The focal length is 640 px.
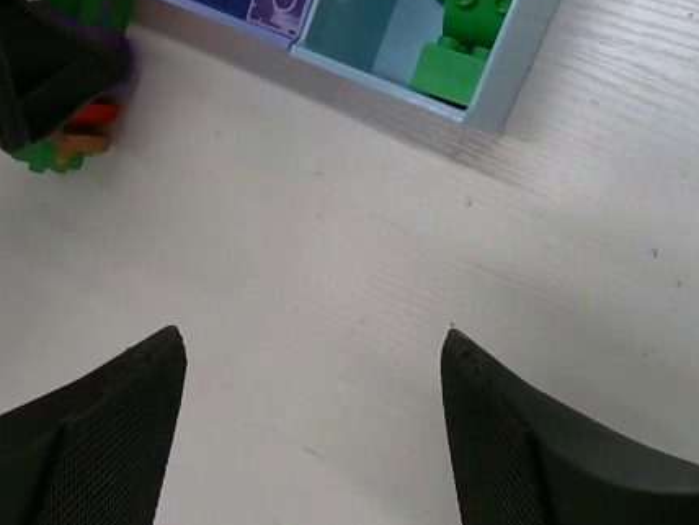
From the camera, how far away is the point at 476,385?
0.11 metres

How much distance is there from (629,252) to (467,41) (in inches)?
4.46

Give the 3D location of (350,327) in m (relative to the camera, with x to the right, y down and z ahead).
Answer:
(0.000, 0.034, 0.331)

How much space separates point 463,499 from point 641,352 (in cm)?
18.6

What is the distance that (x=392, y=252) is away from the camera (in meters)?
0.32

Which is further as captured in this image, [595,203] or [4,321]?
[4,321]

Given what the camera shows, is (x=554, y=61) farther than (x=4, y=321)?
No

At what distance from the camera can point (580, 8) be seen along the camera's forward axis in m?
0.27

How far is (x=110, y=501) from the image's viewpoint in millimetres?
101

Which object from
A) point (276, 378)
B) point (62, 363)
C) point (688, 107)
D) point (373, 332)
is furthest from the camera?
point (62, 363)

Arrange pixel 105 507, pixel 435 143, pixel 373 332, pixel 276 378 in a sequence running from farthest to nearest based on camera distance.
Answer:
pixel 276 378, pixel 373 332, pixel 435 143, pixel 105 507

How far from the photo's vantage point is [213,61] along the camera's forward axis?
34.6 cm

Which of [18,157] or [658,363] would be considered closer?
[658,363]

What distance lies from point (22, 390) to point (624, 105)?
411mm

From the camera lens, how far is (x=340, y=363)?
336mm

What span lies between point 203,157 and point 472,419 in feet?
0.90

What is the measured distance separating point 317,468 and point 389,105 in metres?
0.20

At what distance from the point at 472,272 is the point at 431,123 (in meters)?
0.07

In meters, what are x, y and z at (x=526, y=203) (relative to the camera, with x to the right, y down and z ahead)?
(0.080, -0.026, 0.290)

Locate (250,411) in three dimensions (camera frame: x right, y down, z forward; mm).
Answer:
(-56, 85, 362)

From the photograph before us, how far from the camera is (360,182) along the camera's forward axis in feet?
1.05

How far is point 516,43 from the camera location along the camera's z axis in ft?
0.78

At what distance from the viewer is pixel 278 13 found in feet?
1.01
